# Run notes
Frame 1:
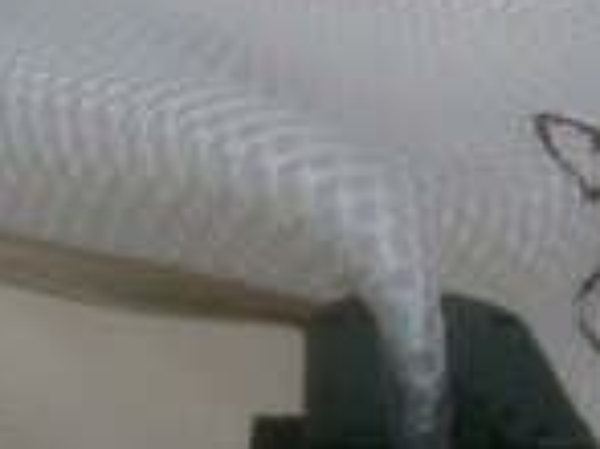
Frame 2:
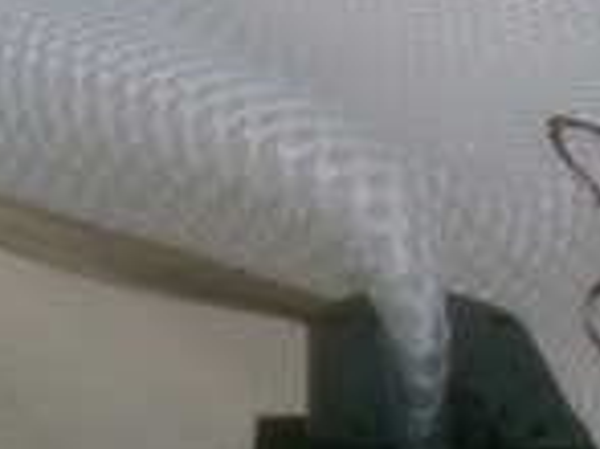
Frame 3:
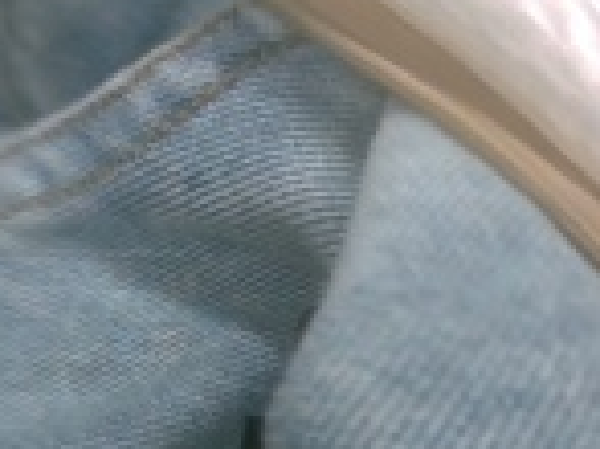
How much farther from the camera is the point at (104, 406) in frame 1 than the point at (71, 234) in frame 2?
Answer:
5.0 cm
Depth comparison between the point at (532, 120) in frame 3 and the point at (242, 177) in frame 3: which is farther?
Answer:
the point at (242, 177) in frame 3
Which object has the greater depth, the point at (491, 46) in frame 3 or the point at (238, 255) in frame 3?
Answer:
the point at (238, 255) in frame 3
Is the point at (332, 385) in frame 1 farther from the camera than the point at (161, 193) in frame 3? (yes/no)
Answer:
no
